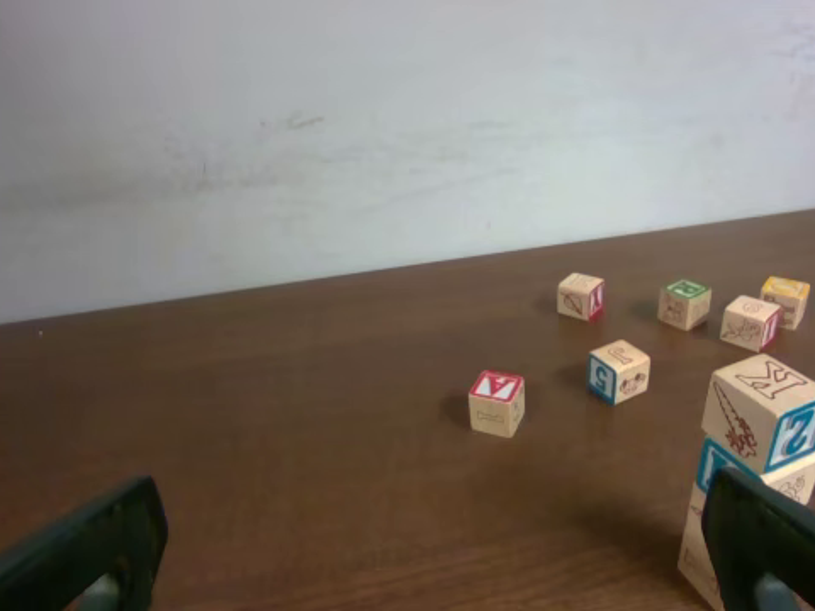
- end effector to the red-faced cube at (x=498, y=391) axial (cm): 23.5
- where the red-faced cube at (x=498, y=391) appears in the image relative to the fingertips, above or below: above
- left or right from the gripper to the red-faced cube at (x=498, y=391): right
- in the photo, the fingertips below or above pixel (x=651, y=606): above
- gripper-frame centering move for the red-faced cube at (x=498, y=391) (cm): 4.1 right, 13.9 down
